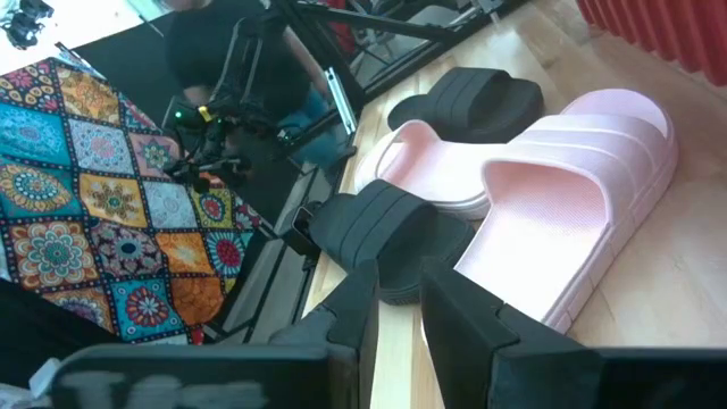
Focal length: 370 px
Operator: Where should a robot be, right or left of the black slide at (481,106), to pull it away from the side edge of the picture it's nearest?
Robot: left
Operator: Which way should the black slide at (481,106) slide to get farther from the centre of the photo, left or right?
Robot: right
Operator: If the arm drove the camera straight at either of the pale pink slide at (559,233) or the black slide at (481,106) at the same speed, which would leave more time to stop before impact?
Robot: the black slide
